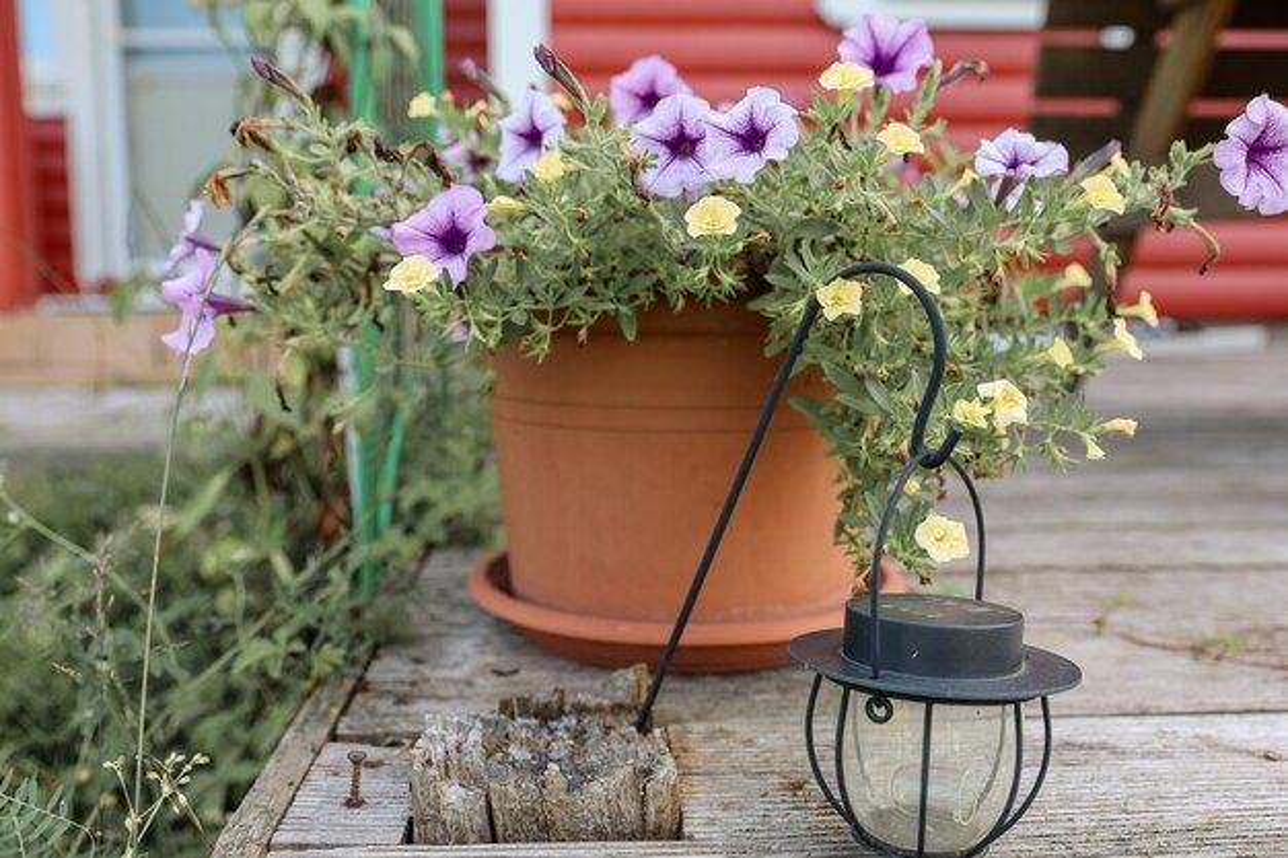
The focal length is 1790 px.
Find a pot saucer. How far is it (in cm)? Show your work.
Location: (642, 636)
Edges: (470, 595), (832, 624)
Size in pixels = √((832 - 470)² + (624 - 595)²) = 363 px
Actual size ≈ 24.5 cm
Depth = focal length × actual size / size in pixels = 1790 × 24.5 / 363 = 120.8 cm
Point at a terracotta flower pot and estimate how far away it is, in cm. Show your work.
Location: (661, 498)
Edges: (513, 354), (789, 638)
Size in pixels = √((789 - 513)² + (638 - 354)²) = 396 px
Actual size ≈ 26.5 cm
Depth = focal length × actual size / size in pixels = 1790 × 26.5 / 396 = 119.8 cm
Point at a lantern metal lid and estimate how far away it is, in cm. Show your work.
Location: (935, 651)
Edges: (793, 640), (1077, 665)
Size in pixels = √((1077 - 793)² + (665 - 640)²) = 285 px
Actual size ≈ 14.2 cm
Depth = focal length × actual size / size in pixels = 1790 × 14.2 / 285 = 89.2 cm
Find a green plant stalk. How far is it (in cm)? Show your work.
Location: (159, 533)
Edges: (128, 842), (258, 212)
Size in pixels = √((258 - 128)² + (842 - 212)²) = 643 px
Actual size ≈ 37.9 cm
Depth = focal length × actual size / size in pixels = 1790 × 37.9 / 643 = 105.5 cm
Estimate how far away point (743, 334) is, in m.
1.16
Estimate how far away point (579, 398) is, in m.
1.18
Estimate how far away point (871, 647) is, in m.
0.90
